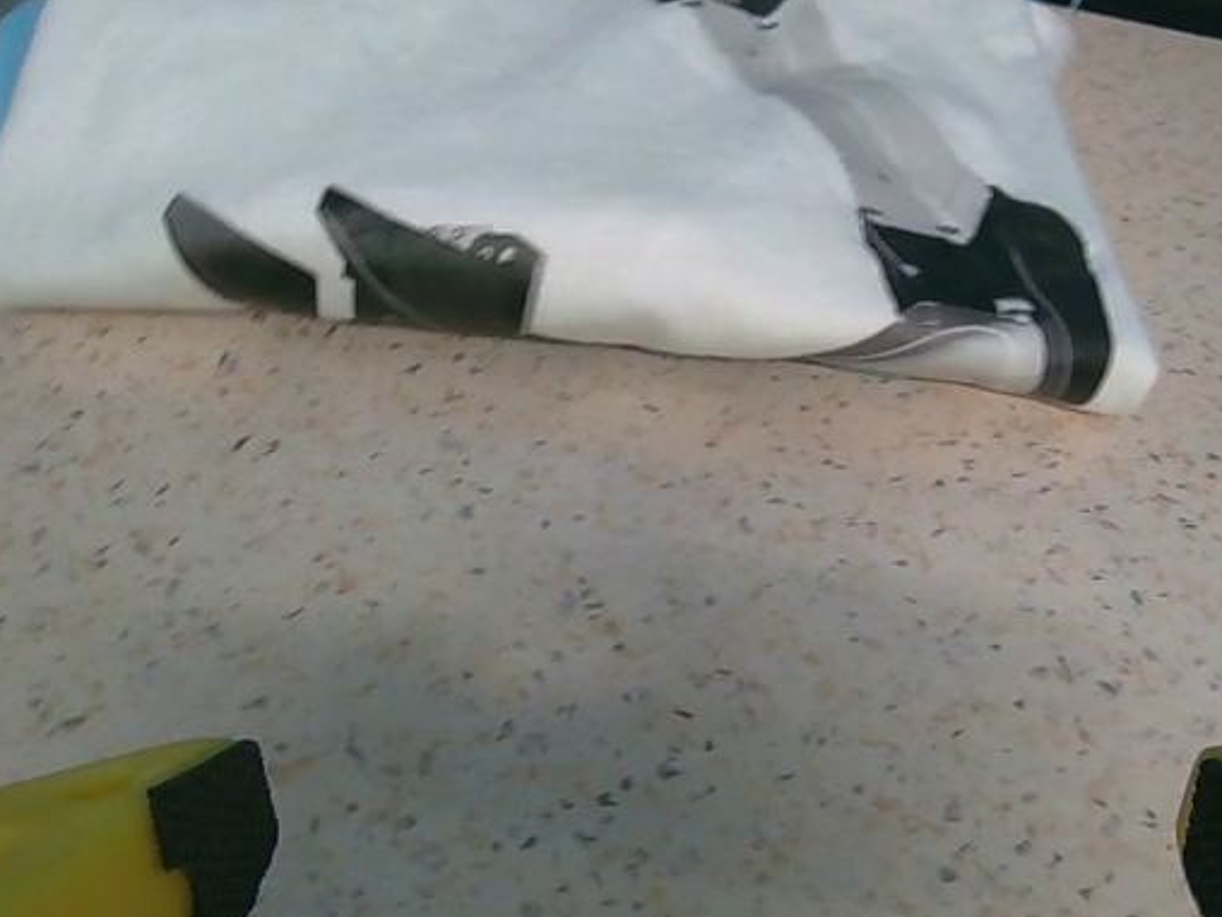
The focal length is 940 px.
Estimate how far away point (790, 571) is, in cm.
20.1
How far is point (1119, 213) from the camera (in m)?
0.306
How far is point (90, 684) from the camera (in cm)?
16.7
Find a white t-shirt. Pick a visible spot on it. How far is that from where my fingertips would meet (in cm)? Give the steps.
Where the fingertips would meet: pixel (717, 795), depth ≈ 9.3 cm
White t-shirt: pixel (561, 140), depth ≈ 22.0 cm
Forward = object depth − fingertip depth = 22.0 − 9.3 = 12.7 cm
Right of the fingertips ≈ -3.5 cm
Down from the fingertips ≈ -10.7 cm
Straight-line distance = √(forward² + right² + down²) = √(12.7² + (-3.5)² + (-10.7)²) = 17.0 cm
